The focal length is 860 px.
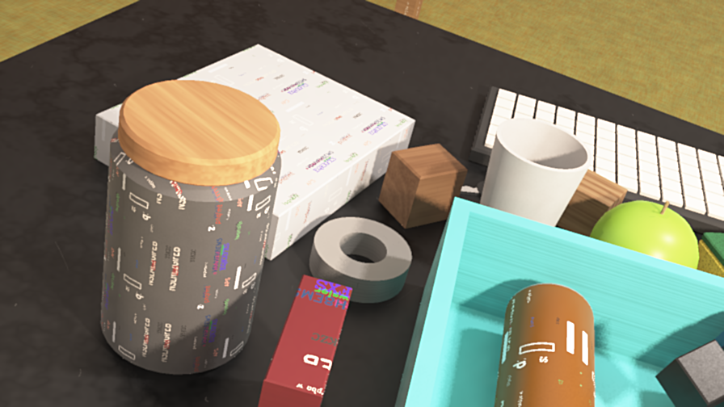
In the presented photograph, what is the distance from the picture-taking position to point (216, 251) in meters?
0.42

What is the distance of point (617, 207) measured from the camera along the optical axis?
0.60m

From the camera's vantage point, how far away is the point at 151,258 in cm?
41.9

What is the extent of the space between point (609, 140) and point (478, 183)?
0.521 feet

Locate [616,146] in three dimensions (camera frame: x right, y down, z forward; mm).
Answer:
(227, -51, 773)

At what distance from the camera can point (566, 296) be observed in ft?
1.66

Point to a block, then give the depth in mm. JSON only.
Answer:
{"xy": [591, 203], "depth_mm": 648}

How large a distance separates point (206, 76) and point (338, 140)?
122mm

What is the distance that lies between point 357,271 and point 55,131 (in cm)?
25.7

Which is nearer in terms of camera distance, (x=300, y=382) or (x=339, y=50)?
(x=300, y=382)

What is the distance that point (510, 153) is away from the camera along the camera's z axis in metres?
0.55

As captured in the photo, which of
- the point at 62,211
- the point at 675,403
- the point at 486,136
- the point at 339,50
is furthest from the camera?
the point at 339,50

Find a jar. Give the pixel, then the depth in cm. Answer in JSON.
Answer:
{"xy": [187, 224], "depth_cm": 40.5}

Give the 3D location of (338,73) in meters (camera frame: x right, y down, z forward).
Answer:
(-0.022, -0.122, 0.806)

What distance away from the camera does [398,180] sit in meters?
0.62

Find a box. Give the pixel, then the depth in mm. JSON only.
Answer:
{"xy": [306, 346], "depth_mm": 394}

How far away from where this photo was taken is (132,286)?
0.43 m

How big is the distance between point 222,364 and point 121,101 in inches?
11.34

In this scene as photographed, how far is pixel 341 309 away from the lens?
1.376 feet
